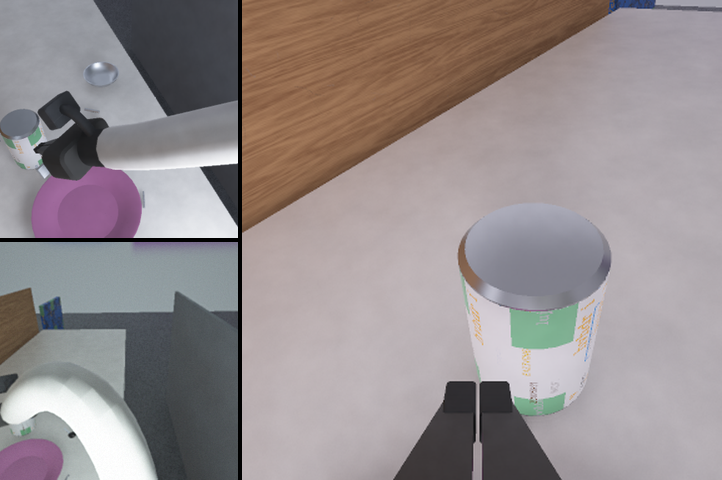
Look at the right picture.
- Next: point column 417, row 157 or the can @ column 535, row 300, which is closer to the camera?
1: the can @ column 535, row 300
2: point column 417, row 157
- 1: the can @ column 535, row 300
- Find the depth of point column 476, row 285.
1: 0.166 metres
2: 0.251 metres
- 1: 0.166 metres
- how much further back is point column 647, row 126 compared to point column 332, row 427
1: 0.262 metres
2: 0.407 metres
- 1: 0.262 metres
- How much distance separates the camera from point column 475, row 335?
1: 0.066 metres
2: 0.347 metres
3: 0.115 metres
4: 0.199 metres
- 4: 0.199 metres
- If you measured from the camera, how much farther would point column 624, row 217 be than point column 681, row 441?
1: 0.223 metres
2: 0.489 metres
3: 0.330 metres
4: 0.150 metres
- 4: 0.150 metres
